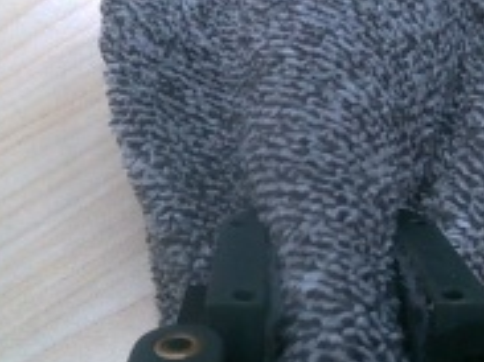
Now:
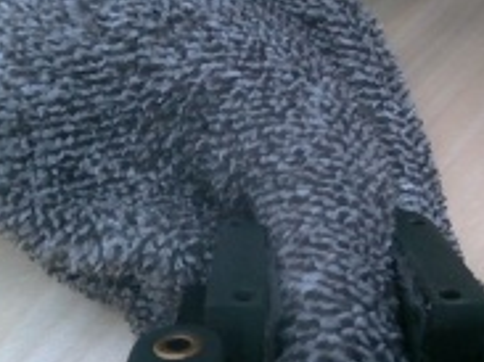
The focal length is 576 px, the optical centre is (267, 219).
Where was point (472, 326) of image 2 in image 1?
on the gripper
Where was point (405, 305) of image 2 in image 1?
on the gripper
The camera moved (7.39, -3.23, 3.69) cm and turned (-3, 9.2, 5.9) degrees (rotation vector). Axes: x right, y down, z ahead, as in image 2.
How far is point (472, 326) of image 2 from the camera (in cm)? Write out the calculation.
Match in image 1: it moves with the camera, so can't triangulate
Depth ≈ 7.3 cm
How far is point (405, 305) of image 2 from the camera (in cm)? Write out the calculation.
Match in image 1: it moves with the camera, so can't triangulate
Depth ≈ 8.2 cm
